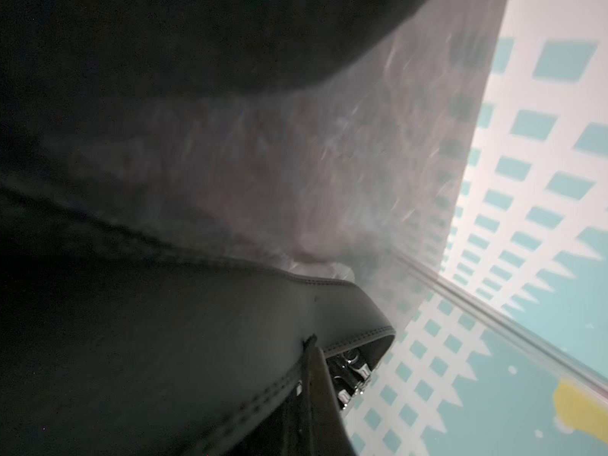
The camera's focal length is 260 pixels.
Pixel (392, 87) is how far from the camera? Write numbers in words.
twelve centimetres
How much distance separates the camera from pixel (432, 312)? Write numbers in words.
sixty-five centimetres
In the actual world, pixel (353, 262) is how far from pixel (392, 87)? Write numbers in words.
eleven centimetres
What's the camera's distance to pixel (343, 218)? Write numbers in words.
fourteen centimetres
Between pixel (496, 185) and pixel (408, 64), which is at greater depth?
pixel (496, 185)
From the camera, how far is pixel (353, 262)? Write numbers in words.
nineteen centimetres
Tell me the distance between the camera and pixel (518, 188). Write numbers in words.
thirty-one centimetres
what is distance between pixel (496, 185) and pixel (343, 218)
Write numbers in words.
twenty-nine centimetres
